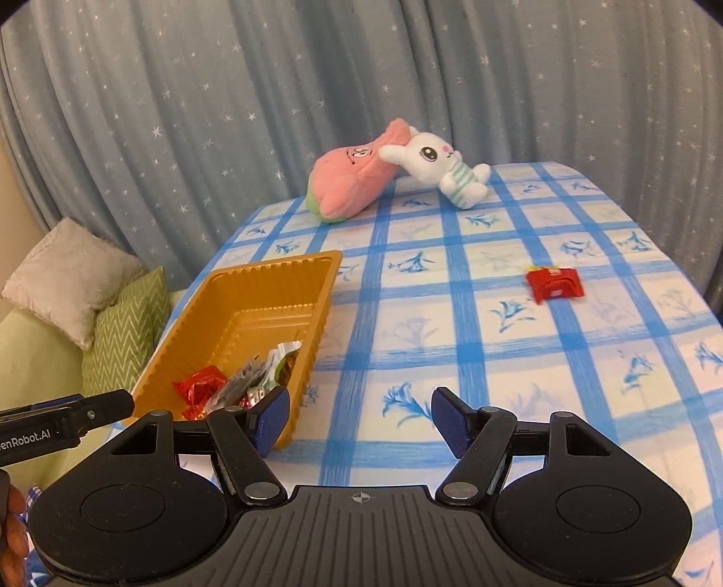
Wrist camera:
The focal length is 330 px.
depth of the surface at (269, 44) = 58.3 cm
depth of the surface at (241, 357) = 41.4 cm
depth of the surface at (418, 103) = 62.7 cm
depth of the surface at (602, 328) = 29.8 cm
